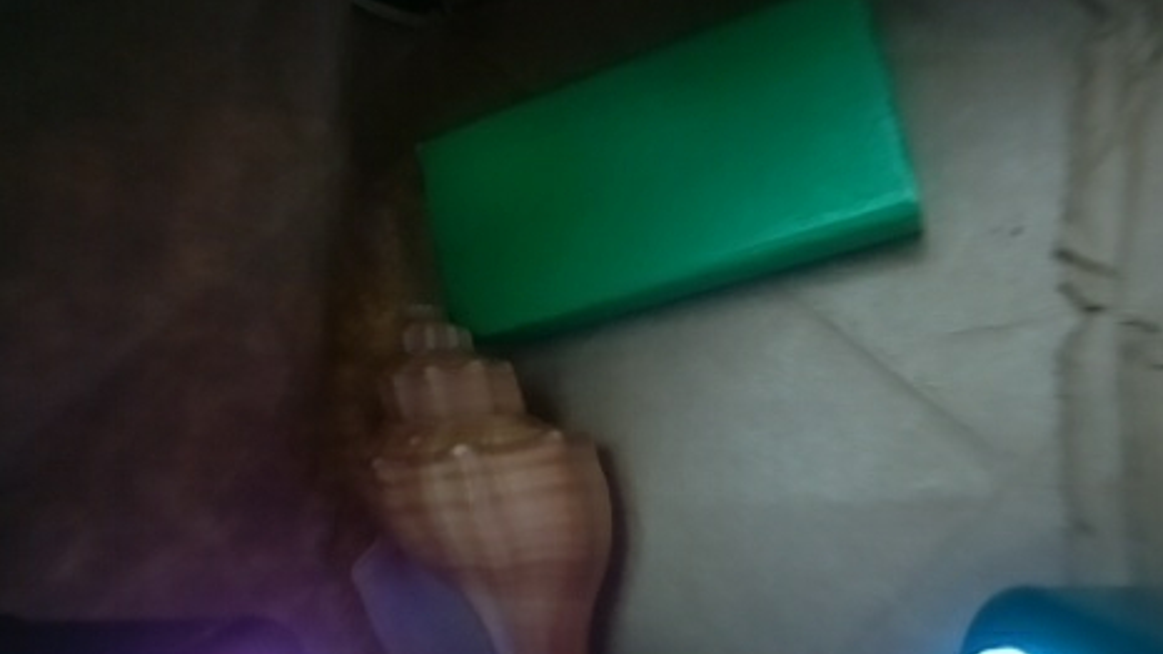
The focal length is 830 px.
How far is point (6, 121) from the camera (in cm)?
7.6
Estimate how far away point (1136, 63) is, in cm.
9.5
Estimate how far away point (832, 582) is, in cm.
10.6
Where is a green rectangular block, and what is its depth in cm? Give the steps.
Pixel: (737, 153)
Edges: (433, 227), (891, 104)
Apparent size = sqrt((891 - 433)^2 + (227 - 104)^2) = 474 px
Physical size ≈ 6.1 cm
Distance from the camera = focal length * physical size / apparent size = 830 * 6.1 / 474 = 10.7 cm
